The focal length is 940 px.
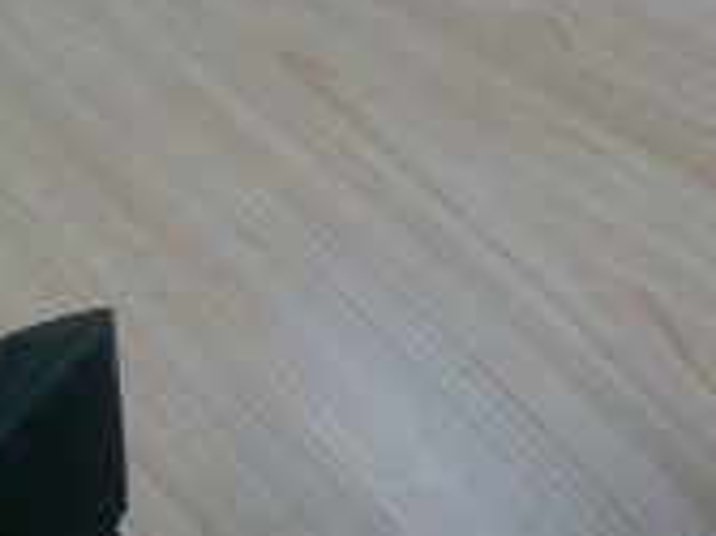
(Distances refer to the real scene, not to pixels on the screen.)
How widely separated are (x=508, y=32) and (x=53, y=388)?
0.662 feet

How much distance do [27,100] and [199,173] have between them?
5.5cm

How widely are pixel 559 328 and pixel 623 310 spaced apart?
0.015 metres

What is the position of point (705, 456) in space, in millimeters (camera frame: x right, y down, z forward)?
(64, 35, 167)

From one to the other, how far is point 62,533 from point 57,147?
0.166 metres

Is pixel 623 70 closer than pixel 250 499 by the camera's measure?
No

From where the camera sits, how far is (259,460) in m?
0.171

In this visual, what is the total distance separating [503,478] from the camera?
0.546ft

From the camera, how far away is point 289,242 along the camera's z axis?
0.207m

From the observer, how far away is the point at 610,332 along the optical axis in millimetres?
187

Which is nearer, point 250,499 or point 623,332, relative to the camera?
point 250,499

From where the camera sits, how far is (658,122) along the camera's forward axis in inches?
9.05

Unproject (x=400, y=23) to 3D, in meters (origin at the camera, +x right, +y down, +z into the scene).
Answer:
(0.012, -0.067, 0.261)

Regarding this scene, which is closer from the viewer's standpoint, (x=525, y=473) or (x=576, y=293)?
(x=525, y=473)

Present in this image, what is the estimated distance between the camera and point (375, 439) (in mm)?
173

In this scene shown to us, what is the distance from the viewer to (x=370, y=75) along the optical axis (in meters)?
0.246

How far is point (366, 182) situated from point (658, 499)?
9.8 centimetres

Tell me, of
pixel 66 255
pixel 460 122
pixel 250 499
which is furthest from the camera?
pixel 460 122

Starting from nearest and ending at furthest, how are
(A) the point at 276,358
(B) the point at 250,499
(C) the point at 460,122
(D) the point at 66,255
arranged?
(B) the point at 250,499 < (A) the point at 276,358 < (D) the point at 66,255 < (C) the point at 460,122

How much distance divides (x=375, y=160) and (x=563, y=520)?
0.100 metres

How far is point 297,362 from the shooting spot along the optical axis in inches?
7.30

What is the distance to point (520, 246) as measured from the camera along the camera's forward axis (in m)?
0.203

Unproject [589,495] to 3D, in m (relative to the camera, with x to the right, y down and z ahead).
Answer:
(0.041, 0.041, 0.163)
